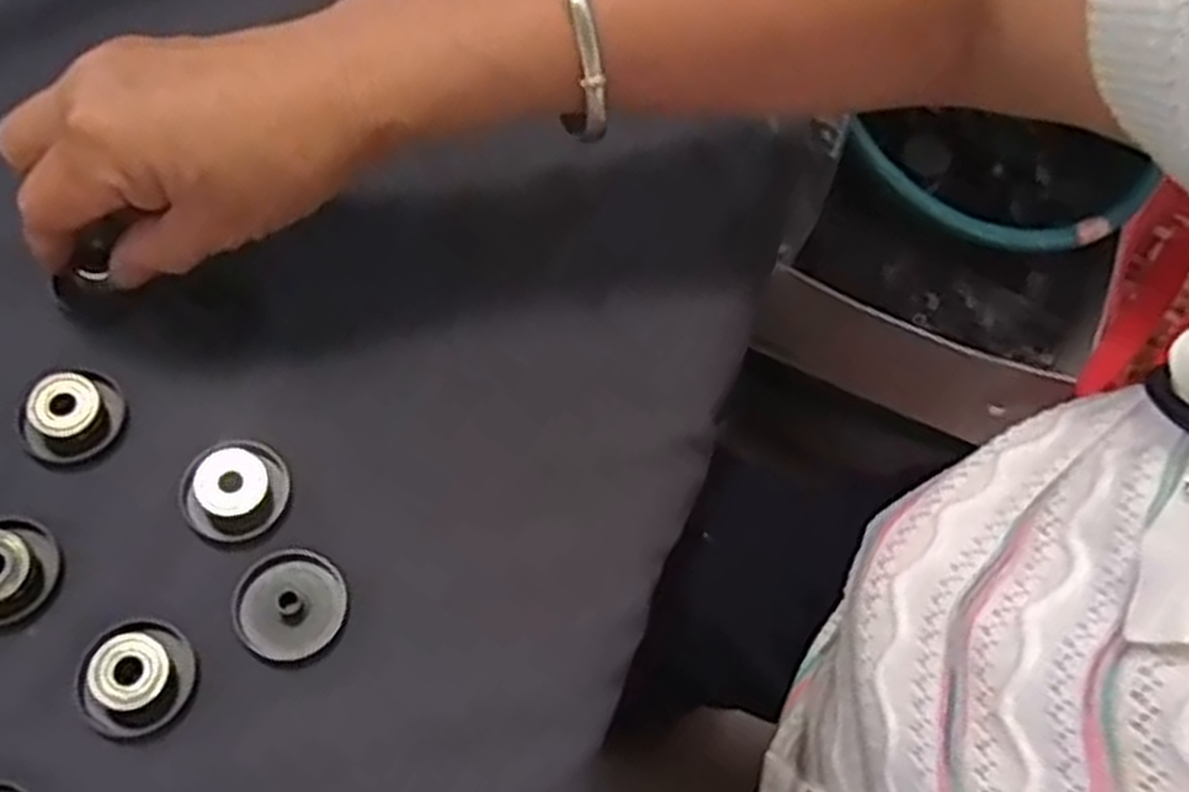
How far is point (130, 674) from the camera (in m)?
0.297
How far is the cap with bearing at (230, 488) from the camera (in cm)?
33.2
